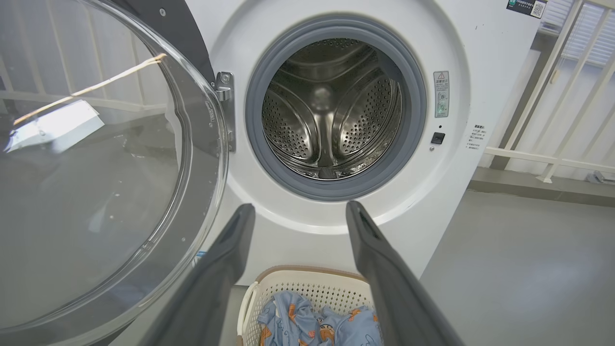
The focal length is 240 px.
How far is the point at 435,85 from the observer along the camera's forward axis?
0.394 m

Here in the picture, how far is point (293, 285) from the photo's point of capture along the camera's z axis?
1.775 feet

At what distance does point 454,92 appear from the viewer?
0.399 metres

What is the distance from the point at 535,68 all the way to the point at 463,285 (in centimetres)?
109.6

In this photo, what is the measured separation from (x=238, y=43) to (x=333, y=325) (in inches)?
21.52

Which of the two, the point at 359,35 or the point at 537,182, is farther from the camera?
the point at 537,182

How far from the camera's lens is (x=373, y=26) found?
35.1 cm

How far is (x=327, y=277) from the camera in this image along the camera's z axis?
538 mm

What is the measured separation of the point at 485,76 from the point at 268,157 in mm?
383

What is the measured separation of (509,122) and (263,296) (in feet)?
4.781

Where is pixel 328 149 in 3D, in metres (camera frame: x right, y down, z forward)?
(0.074, -0.050, 0.759)

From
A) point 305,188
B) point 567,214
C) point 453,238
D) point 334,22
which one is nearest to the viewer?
point 334,22

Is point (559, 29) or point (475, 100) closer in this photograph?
point (475, 100)

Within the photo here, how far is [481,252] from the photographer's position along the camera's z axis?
0.832 m

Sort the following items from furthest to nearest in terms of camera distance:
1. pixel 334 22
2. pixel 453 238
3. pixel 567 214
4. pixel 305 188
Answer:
pixel 567 214 → pixel 453 238 → pixel 305 188 → pixel 334 22

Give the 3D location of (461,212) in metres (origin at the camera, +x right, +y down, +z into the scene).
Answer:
(0.688, 0.208, 1.046)

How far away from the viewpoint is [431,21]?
348 mm

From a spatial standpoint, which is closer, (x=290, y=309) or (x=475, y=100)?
(x=475, y=100)

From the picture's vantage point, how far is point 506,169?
138.5 cm

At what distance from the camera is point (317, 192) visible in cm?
48.8

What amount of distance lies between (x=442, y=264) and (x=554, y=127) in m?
1.068

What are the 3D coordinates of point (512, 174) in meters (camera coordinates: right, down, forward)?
(1.187, 0.053, 1.338)

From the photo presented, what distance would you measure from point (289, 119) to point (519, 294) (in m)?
0.854
